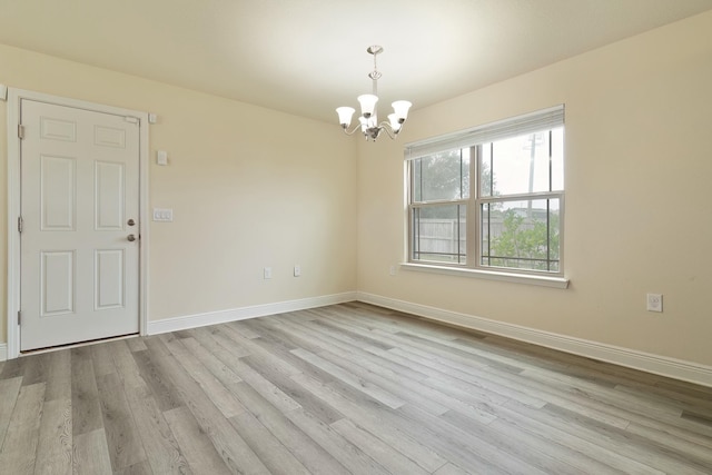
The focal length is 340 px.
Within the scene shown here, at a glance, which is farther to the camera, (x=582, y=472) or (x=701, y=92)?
(x=701, y=92)

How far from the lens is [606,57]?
8.71 ft

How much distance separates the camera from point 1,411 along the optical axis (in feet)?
6.29

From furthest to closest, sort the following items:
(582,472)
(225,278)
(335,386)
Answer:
(225,278) > (335,386) > (582,472)

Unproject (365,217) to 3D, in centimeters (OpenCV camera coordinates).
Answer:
(13, -28, 484)

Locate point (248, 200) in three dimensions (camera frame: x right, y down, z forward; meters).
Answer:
(-1.24, -0.42, 3.93)

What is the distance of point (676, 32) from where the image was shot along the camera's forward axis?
2355 mm

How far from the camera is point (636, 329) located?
2531 mm

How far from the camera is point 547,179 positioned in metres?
3.11

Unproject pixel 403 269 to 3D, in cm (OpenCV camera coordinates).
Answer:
(60, 41, 429)

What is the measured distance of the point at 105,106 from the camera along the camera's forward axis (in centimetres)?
307

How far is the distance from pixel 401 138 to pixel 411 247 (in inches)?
54.2

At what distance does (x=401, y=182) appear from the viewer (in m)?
4.30

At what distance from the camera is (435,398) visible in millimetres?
2078

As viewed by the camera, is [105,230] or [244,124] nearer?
[105,230]

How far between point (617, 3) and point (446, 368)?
2.67 m

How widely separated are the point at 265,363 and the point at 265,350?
0.27m

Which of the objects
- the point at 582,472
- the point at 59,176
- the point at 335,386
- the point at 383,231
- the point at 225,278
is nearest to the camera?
the point at 582,472

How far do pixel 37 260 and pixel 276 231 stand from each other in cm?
216

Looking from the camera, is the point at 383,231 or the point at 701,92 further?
the point at 383,231

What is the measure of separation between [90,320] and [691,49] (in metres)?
5.11

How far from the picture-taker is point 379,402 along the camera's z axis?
2.03 meters

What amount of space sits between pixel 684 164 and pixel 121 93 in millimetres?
4582
